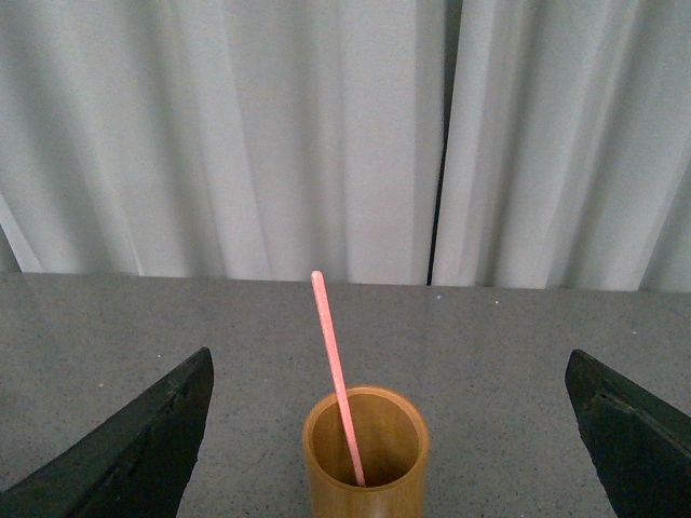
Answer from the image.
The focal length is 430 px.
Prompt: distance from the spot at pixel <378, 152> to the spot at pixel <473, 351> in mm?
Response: 278 mm

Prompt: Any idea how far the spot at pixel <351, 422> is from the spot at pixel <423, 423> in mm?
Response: 50 mm

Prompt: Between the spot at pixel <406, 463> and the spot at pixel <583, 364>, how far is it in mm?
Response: 248 mm

